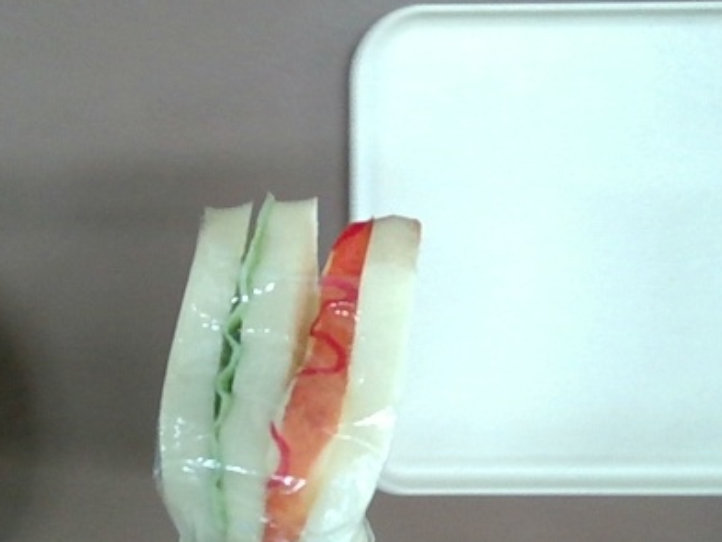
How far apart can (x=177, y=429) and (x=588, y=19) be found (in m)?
0.317

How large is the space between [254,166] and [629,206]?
198 millimetres

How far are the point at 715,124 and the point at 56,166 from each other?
1.120 feet

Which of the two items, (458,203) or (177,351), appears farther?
(458,203)

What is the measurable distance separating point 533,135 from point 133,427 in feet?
0.915

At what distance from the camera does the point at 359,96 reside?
14.55 inches

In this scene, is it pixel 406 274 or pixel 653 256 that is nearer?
pixel 406 274

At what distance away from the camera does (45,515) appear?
1.399 feet

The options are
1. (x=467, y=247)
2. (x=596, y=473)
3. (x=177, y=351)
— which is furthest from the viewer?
(x=596, y=473)

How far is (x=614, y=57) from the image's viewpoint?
371 millimetres

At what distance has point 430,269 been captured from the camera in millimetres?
393

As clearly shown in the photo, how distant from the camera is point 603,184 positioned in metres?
0.385

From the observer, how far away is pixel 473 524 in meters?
0.436

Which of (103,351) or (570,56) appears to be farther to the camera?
(103,351)

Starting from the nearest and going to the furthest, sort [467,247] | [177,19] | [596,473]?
[177,19], [467,247], [596,473]

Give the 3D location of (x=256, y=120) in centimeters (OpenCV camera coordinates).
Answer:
(-5.4, -7.7, 37.3)

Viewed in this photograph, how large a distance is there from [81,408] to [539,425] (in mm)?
271

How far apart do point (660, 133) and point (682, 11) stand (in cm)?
5.7

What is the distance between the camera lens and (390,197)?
1.255 feet

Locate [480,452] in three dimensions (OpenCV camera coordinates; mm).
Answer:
(71, 109, 422)

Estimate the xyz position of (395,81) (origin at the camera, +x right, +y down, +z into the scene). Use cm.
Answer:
(1.7, -9.4, 37.0)

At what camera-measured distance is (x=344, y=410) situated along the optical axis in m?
0.127

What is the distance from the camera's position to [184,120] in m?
0.372
